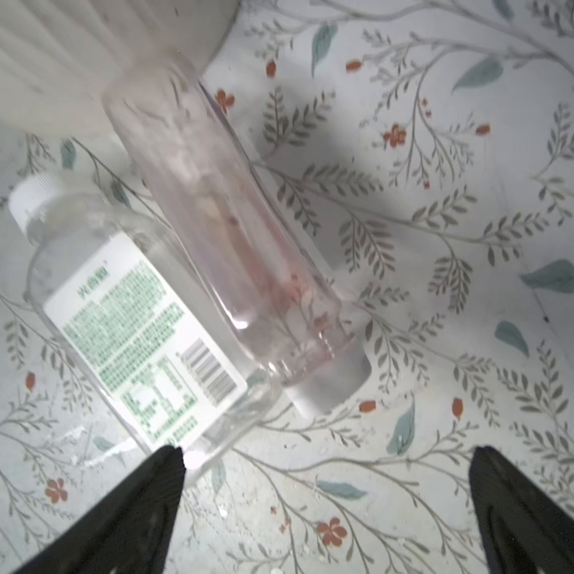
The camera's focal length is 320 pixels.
Moving straight along its axis, the tool tip reaches the level of the bottle at <116, 293> after 6.9 cm.
Relative to the gripper, the bottle at <116, 293> is on the left.
Measured in the wrist cam image, the bottle at <116, 293>'s vertical distance from the end effector's aim line is 1.5 cm up.
